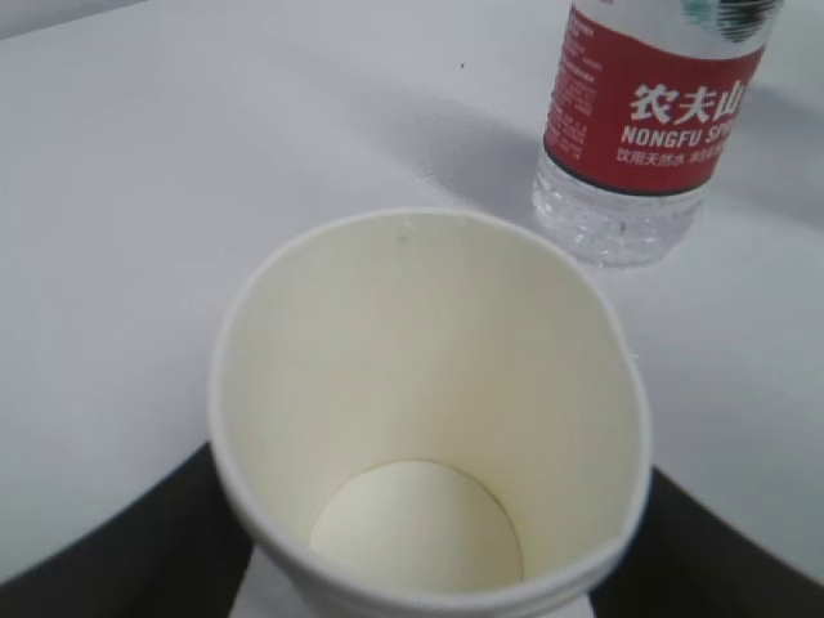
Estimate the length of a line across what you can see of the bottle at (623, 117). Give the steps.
True size ≈ 6.0 cm
Endpoints: (552, 103), (726, 139)
Apparent size = √((726 - 552)² + (139 - 103)²) = 178 px
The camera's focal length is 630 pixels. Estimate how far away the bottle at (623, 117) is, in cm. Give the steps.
Depth = focal length · true size / apparent size = 630 · 6.0 / 178 = 21.2 cm
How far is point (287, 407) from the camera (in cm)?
12.7
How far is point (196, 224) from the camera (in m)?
0.254
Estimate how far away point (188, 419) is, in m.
0.184
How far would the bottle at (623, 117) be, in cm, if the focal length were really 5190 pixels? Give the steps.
Depth = focal length · true size / apparent size = 5190 · 6.0 / 178 = 174.9 cm
